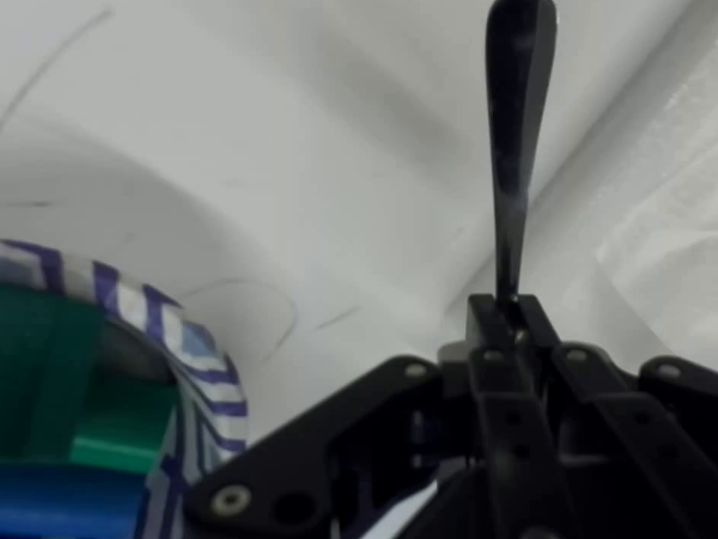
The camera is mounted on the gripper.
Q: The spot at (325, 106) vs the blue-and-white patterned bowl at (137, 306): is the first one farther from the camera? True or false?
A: True
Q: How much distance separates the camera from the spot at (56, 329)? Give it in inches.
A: Approximately 6.1 inches.
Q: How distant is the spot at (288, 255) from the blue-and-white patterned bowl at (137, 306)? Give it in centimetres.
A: It's about 6.2 centimetres.
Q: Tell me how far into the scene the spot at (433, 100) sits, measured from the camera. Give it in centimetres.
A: About 20.7 centimetres.
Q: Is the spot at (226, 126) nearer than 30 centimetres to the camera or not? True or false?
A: True
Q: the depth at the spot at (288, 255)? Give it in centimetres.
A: Looks like 21.2 centimetres.
